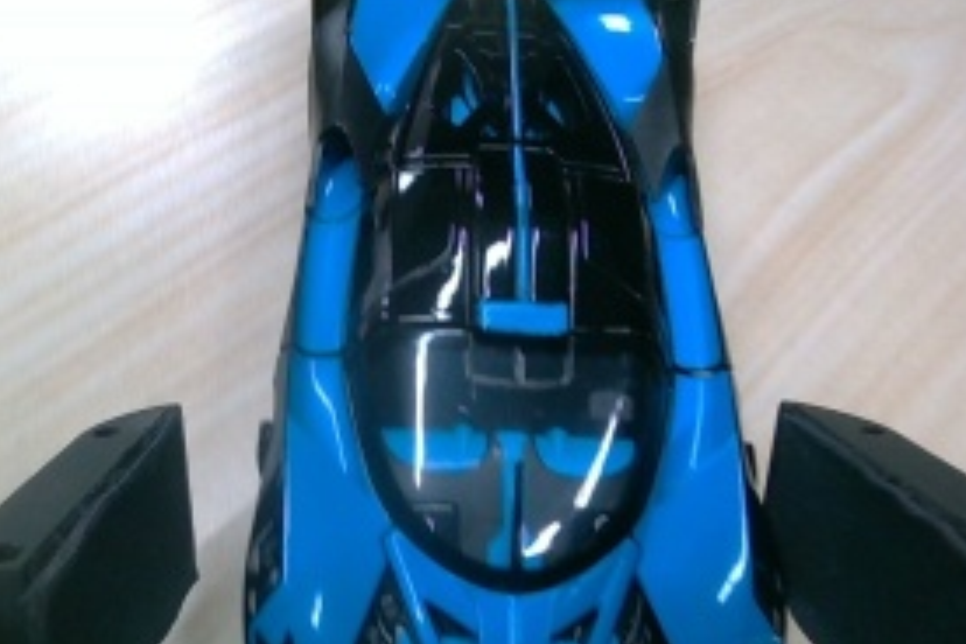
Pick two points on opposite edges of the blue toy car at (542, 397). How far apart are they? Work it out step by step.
Actual span ≈ 5.7 cm
Edges: (278, 397), (733, 397)
Span in the image = 733 − 278 = 455 px
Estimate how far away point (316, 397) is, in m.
0.09
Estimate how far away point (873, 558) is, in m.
0.07
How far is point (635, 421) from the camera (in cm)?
9.1
